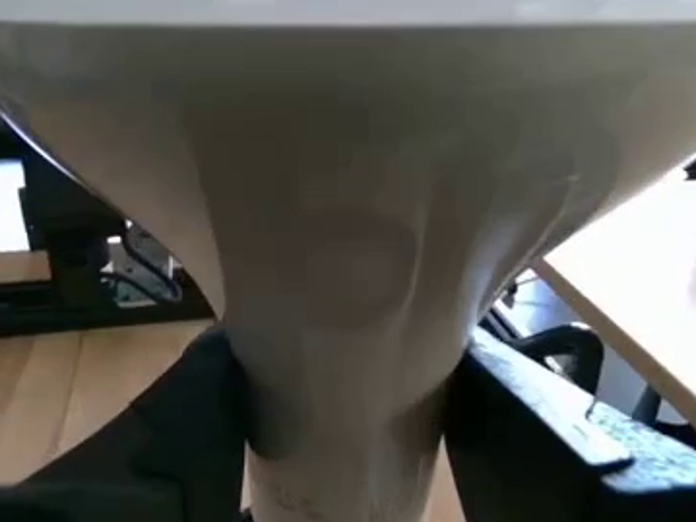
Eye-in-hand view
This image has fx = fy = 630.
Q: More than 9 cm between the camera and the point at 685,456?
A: no
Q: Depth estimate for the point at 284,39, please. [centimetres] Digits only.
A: 4.7
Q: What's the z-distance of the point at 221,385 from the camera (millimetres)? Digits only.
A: 80
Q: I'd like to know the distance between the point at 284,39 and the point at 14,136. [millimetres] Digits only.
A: 864
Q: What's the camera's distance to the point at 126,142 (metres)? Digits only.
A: 0.054
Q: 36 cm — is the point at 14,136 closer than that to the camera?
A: no
